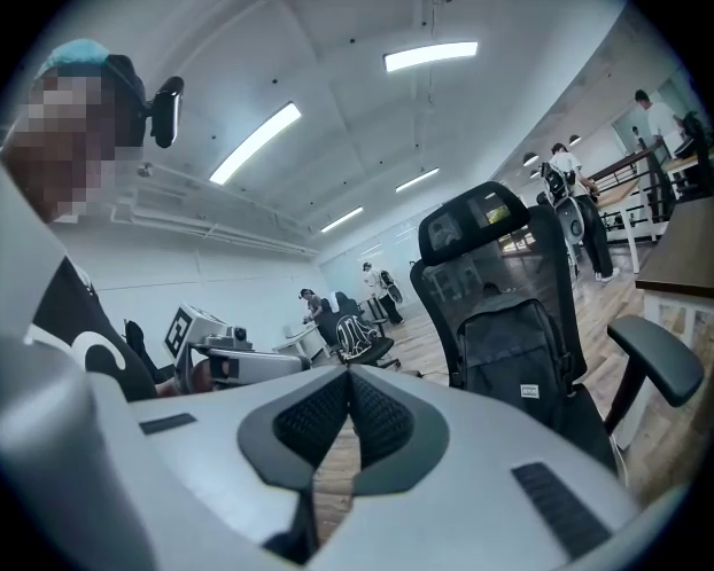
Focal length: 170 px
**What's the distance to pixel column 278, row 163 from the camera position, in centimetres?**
~265.1 centimetres.

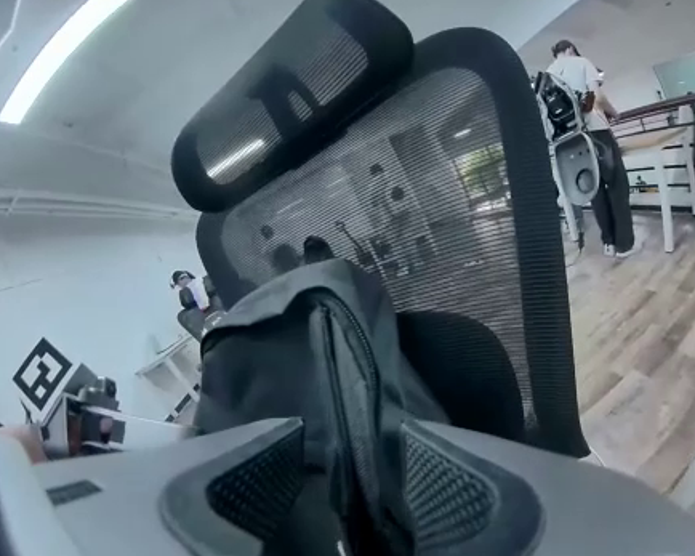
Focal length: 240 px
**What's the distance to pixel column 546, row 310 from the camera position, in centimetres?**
~18.4 centimetres.

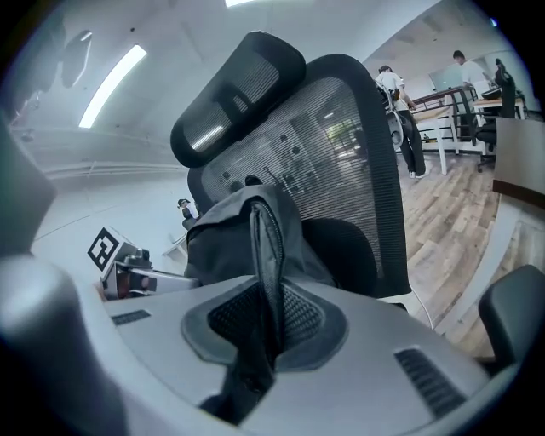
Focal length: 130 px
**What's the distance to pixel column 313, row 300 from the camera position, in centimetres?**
~6.5 centimetres.

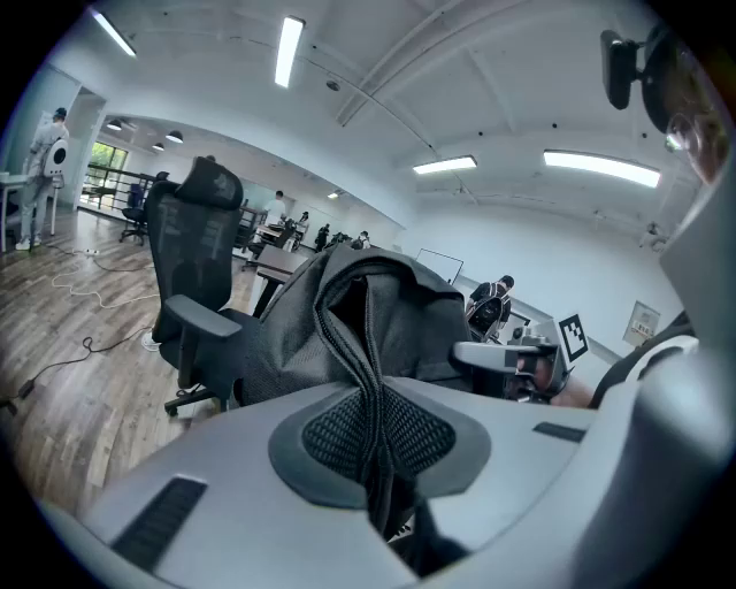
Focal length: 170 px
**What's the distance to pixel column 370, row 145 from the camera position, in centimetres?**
~313.6 centimetres.

